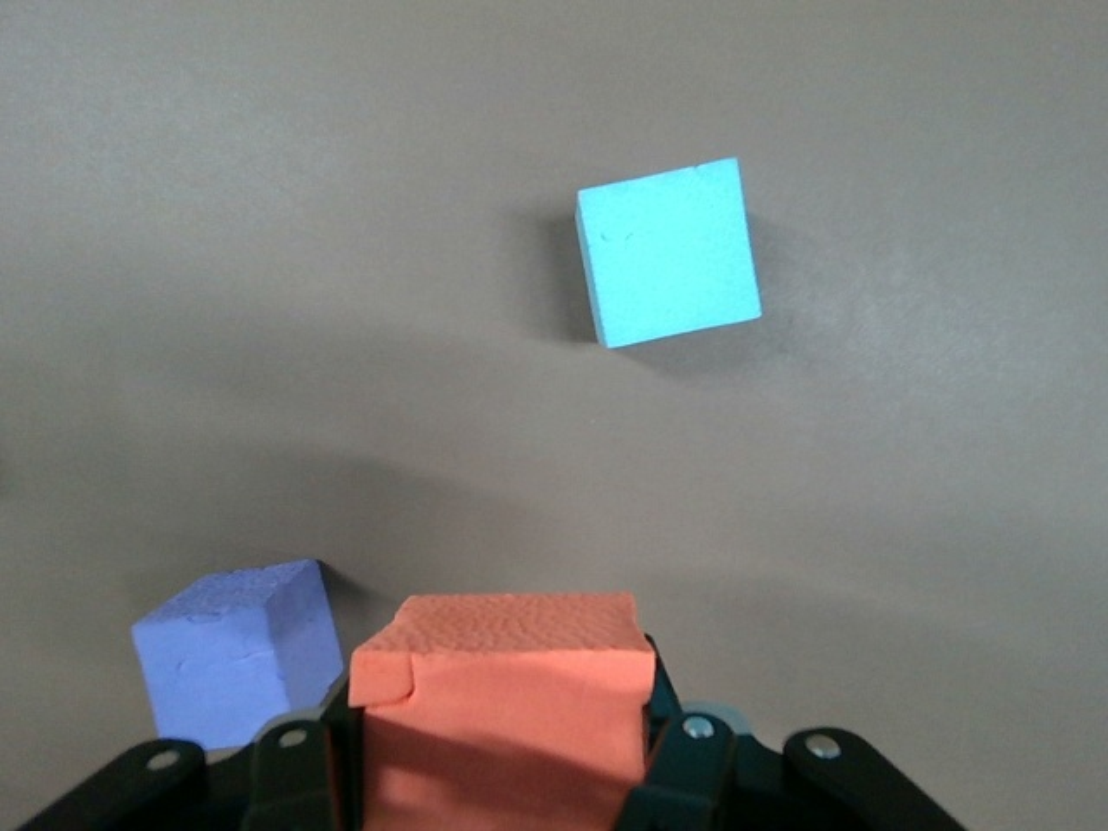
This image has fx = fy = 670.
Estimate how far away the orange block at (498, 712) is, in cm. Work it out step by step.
Physical span ≈ 5.1 cm
Endpoints: (366, 712), (643, 712)
Apparent span = 643 - 366 = 277 px
Distance from the camera = focal length * physical span / apparent span = 670 * 5.1 / 277 = 12.3 cm
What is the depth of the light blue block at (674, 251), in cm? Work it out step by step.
Physical span ≈ 6.1 cm
Endpoints: (586, 270), (748, 237)
Apparent span = sqrt((748 - 586)^2 + (270 - 237)^2) = 165 px
Distance from the camera = focal length * physical span / apparent span = 670 * 6.1 / 165 = 24.8 cm
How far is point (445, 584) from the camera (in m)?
0.33
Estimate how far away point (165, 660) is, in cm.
27.3
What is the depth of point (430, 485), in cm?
32.0
